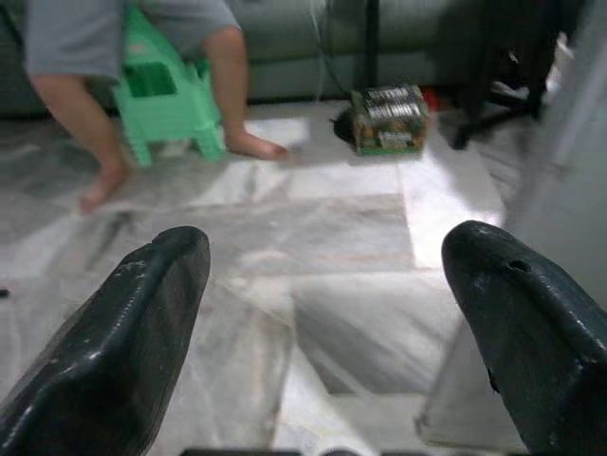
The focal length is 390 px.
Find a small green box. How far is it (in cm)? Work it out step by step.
Position in the image: (391, 114)
Edge pixels: (354, 123), (429, 117)
Span in pixels = √((429 − 354)² + (123 − 117)²) = 75 px
True span ≈ 23.0 cm
Depth = focal length × true span / span in pixels = 390 × 23.0 / 75 = 119.6 cm
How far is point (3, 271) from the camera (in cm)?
109.8
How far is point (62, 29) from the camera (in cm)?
97.3
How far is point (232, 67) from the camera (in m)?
1.098
